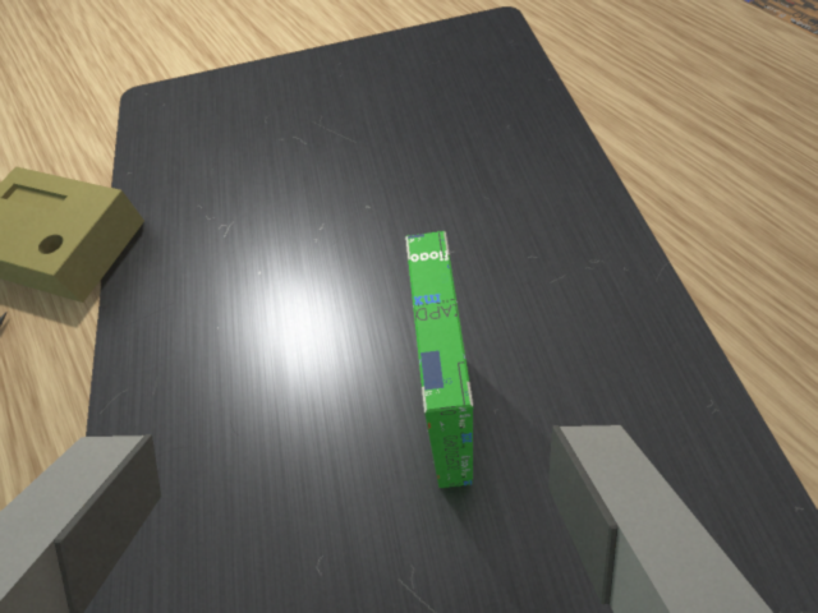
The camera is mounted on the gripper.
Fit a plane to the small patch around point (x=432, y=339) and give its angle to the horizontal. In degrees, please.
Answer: ~0°.
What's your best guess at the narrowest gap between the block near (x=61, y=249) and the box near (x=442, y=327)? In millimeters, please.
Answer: ~213 mm.
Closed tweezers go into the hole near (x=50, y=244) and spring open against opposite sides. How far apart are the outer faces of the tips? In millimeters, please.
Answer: ~15 mm.
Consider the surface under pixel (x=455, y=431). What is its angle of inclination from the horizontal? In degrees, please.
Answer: ~90°.
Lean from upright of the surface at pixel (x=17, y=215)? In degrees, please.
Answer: ~90°.
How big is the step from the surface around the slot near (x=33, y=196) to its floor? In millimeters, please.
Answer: ~4 mm.
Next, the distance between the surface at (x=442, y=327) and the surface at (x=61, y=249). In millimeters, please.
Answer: ~259 mm.
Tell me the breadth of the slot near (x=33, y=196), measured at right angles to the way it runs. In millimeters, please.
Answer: ~13 mm.
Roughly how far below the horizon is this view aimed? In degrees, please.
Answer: ~58°.
